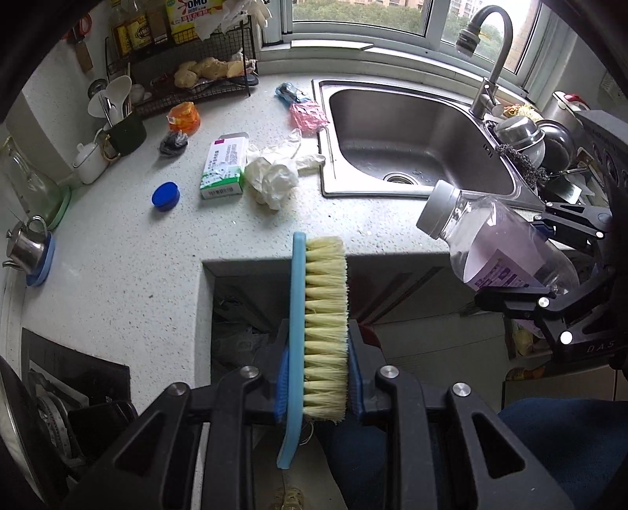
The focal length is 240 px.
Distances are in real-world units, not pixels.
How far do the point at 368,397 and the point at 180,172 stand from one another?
0.411m

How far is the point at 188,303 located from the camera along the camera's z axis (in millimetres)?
248

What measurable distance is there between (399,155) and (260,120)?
1.426 ft

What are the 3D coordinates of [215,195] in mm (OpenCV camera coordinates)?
(-140, -93, 302)

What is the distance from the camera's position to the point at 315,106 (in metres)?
0.367

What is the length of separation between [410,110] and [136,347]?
0.774m

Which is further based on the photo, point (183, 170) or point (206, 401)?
point (183, 170)

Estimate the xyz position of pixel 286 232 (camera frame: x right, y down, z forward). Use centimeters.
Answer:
(-3.7, -3.7, 28.8)

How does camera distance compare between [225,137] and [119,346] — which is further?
[225,137]

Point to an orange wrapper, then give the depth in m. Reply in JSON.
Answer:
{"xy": [184, 117], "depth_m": 0.340}

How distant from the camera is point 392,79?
518mm

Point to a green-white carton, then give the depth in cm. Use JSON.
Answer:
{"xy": [223, 165], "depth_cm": 30.3}

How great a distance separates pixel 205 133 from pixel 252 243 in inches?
11.18

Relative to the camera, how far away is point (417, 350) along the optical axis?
3.255 feet

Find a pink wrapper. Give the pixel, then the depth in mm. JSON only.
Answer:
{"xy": [308, 116], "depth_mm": 361}

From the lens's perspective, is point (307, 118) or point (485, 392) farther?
point (485, 392)

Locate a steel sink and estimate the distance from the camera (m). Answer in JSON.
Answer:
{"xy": [412, 133], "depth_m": 0.594}

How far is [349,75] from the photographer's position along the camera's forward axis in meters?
0.507

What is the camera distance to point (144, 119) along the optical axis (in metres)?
0.431

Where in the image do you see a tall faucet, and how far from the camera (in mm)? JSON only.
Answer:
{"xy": [486, 98], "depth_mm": 390}

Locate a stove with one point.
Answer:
[59,392]

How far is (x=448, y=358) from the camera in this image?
0.974 metres

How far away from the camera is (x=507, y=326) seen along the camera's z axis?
100.9 cm
